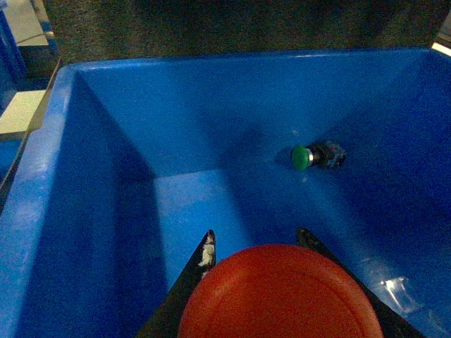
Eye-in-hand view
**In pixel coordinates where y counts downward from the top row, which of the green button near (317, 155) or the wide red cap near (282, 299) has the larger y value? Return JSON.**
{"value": "the wide red cap"}

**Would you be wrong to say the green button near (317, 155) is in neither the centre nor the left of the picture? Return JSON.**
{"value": "no"}

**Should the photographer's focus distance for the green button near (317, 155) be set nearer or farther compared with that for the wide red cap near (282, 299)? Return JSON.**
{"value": "farther"}

